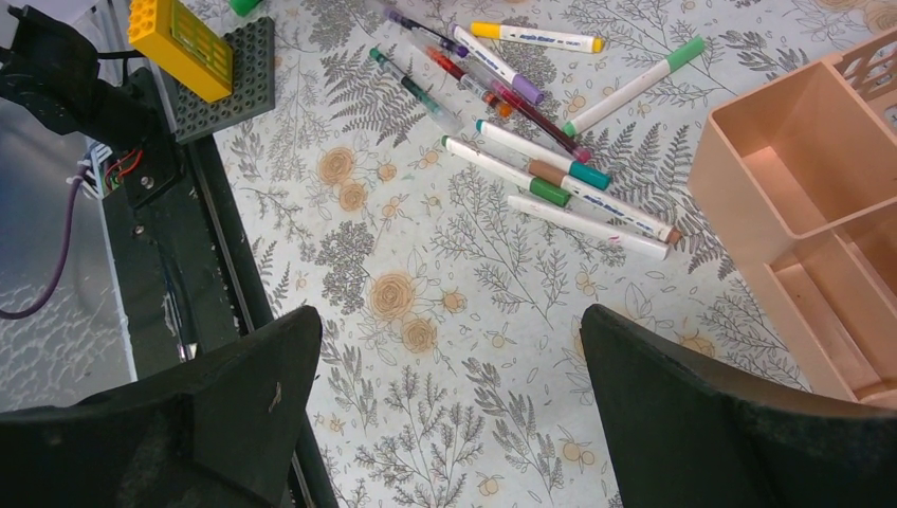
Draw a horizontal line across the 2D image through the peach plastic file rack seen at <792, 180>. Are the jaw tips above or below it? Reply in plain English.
The jaw tips appear below the peach plastic file rack seen at <792, 180> in the 2D image.
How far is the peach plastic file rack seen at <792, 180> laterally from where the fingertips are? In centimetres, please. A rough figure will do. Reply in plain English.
For the fingers to line up with the peach plastic file rack seen at <792, 180>, the hand should shift 23cm to the right.
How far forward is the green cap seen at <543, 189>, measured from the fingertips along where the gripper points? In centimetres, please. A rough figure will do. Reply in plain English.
To be level with the green cap seen at <543, 189>, the gripper must still advance 19cm.
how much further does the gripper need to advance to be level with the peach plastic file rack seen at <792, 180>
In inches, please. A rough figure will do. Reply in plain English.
The axial distance from the jaws to the peach plastic file rack seen at <792, 180> is 6in.
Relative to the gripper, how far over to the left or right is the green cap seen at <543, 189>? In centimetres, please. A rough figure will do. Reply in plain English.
The side-to-side move that centers the gripper on the green cap seen at <543, 189> is 7cm to the right.
